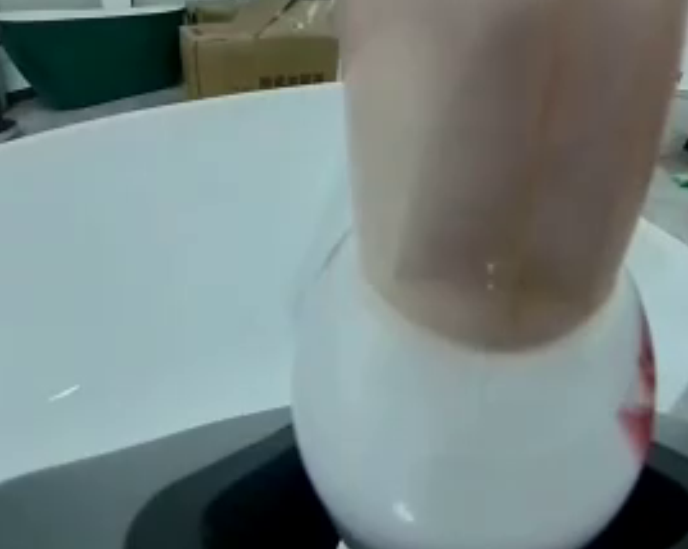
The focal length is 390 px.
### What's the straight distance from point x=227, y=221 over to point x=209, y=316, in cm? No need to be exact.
Around 20 centimeters, point to point.

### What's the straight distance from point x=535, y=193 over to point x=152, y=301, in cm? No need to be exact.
Around 79 centimeters, point to point.

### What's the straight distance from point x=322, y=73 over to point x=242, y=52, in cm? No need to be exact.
Around 46 centimeters, point to point.

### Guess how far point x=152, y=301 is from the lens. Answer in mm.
Depth: 746 millimeters.

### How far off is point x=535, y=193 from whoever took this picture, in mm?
Its depth is about 63 millimeters.

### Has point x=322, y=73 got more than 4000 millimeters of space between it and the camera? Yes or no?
no

